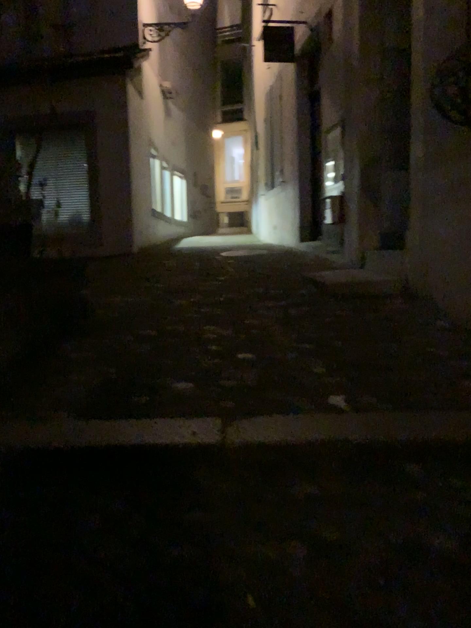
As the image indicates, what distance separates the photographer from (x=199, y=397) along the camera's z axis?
96.7 inches

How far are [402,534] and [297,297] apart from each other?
279 centimetres

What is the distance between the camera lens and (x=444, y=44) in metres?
3.62

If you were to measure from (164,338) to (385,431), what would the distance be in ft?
5.20

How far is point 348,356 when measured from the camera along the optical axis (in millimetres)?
2996

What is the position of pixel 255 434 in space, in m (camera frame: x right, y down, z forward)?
(0.08, 0.51, 2.11)

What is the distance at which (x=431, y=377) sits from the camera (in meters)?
2.69

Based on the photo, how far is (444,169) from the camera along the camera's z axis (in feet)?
11.9

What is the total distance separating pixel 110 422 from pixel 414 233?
2.95m

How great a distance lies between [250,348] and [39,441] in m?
1.40

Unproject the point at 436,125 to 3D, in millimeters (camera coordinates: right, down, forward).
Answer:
(1431, -1288, 3691)

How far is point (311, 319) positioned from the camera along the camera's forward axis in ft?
12.1

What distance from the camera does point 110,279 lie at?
4848 mm

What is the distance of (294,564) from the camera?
152cm

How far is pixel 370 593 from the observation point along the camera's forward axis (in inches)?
56.2

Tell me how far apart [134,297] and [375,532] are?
3008mm

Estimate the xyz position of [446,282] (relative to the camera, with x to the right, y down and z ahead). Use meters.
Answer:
(1.48, -0.17, 3.63)
